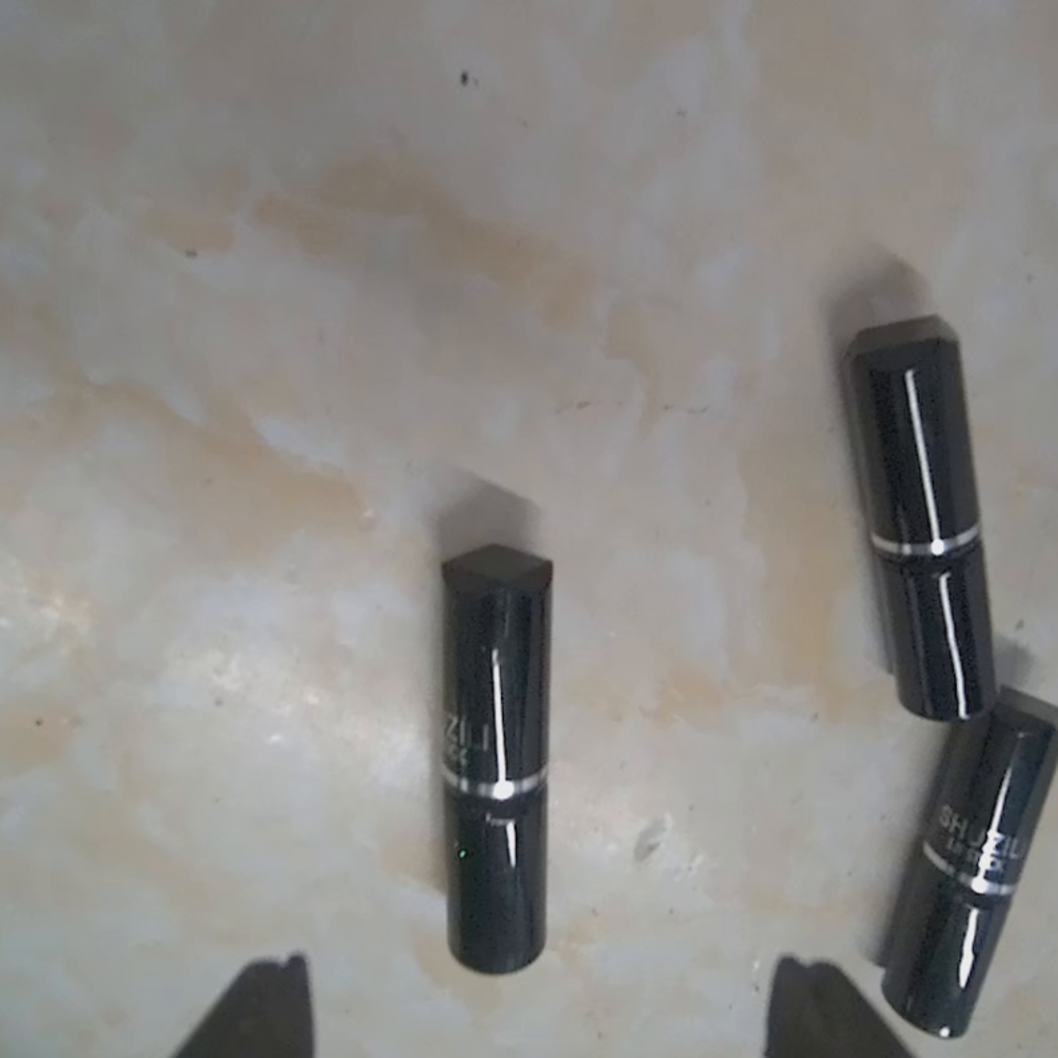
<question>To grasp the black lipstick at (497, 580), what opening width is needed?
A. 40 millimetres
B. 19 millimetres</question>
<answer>B</answer>
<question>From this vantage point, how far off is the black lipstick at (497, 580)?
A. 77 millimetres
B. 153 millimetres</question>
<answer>B</answer>
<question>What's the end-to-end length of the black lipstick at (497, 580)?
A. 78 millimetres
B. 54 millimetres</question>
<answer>A</answer>
